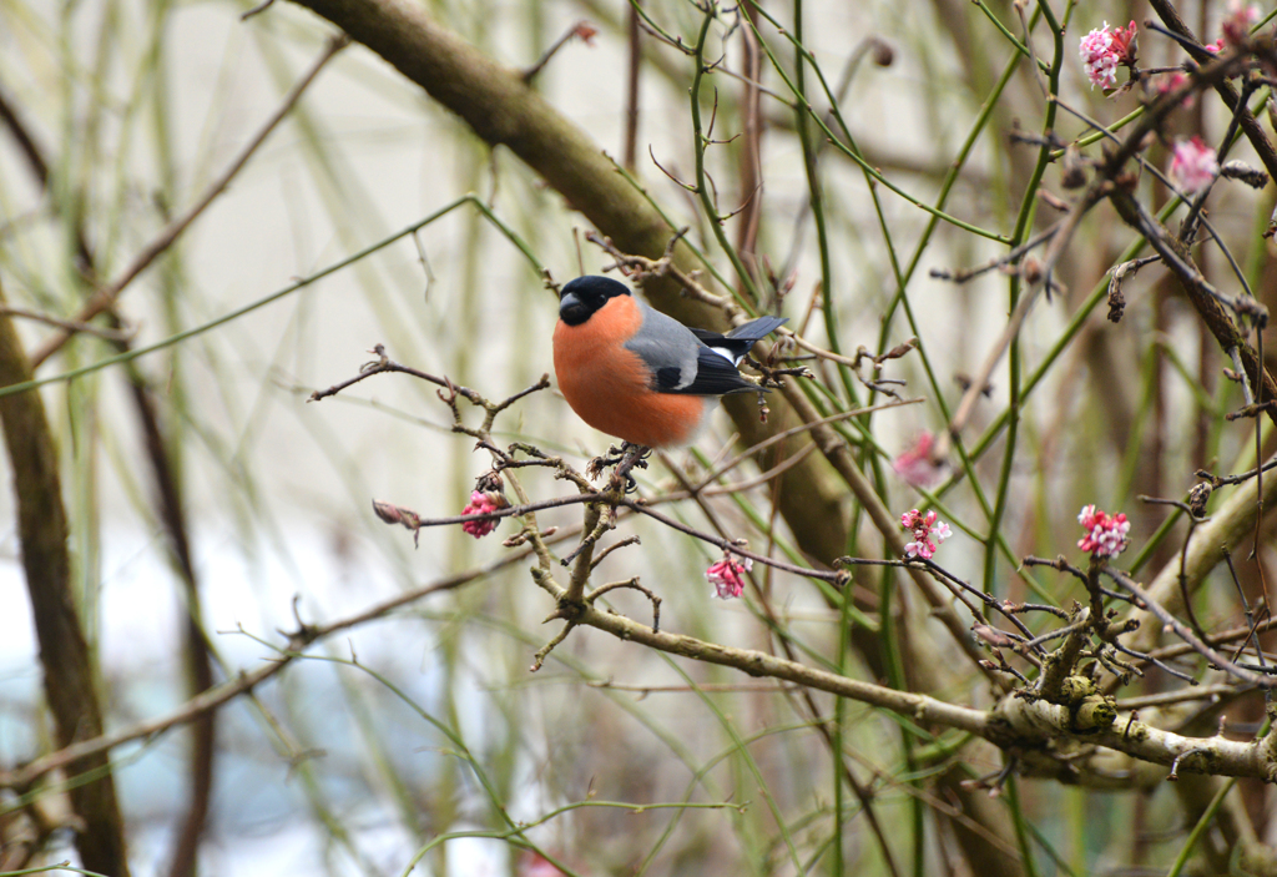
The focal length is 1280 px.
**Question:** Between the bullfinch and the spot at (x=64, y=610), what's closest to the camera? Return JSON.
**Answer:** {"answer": "bullfinch"}

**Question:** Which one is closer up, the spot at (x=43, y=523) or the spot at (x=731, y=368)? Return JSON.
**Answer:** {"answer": "spot at (x=731, y=368)"}

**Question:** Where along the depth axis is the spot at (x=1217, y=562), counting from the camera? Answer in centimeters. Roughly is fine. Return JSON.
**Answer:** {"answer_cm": 72}

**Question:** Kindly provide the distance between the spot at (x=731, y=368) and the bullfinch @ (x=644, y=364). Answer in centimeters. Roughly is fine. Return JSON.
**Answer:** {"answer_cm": 5}

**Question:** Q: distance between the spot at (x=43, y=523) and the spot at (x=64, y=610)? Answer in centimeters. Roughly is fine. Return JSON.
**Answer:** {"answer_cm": 7}

